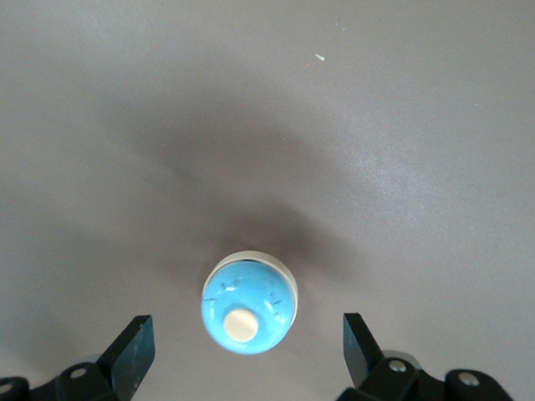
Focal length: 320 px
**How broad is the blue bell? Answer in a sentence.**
A gripper closing on the blue bell needs an opening of about 2.4 inches.

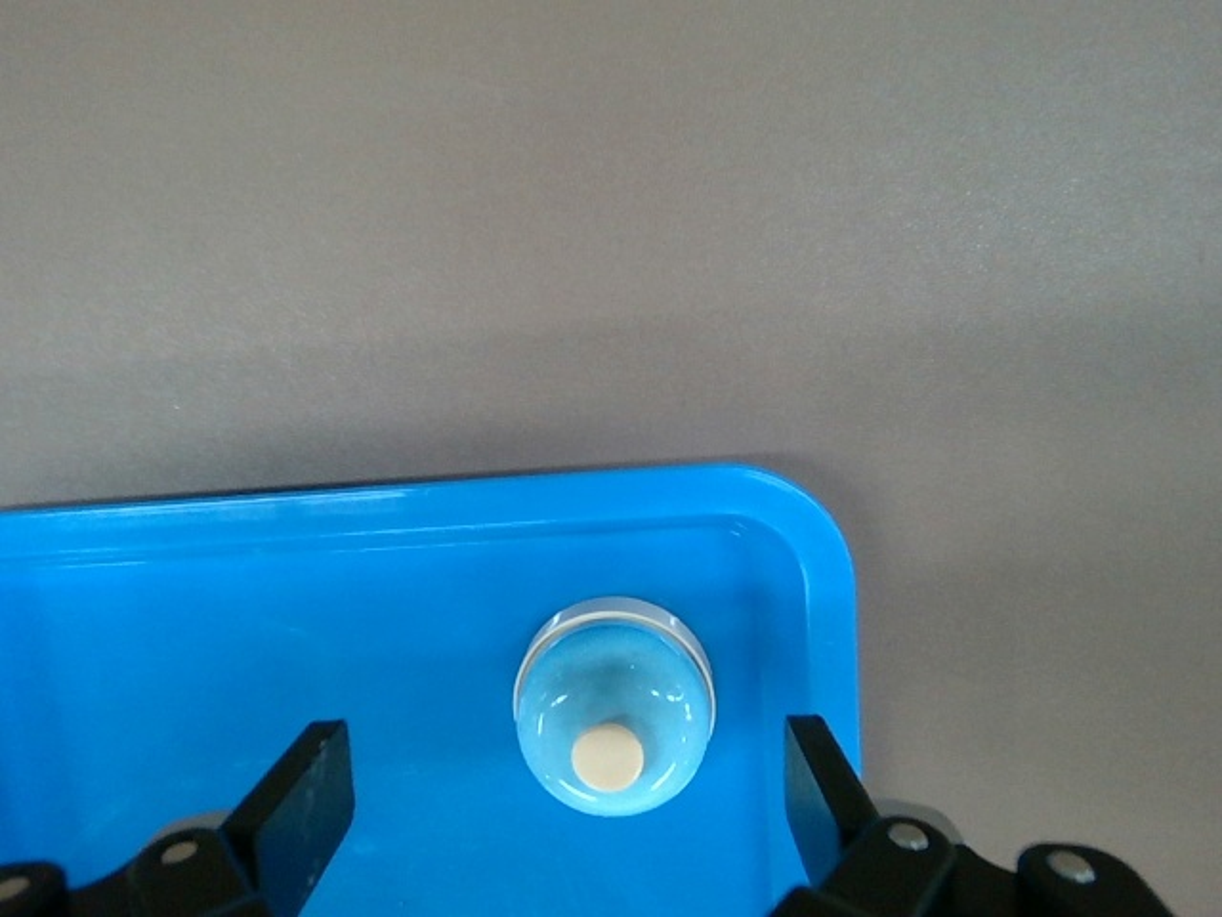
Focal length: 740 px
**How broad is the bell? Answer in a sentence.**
A gripper closing on the bell needs an opening of about 2.4 inches.

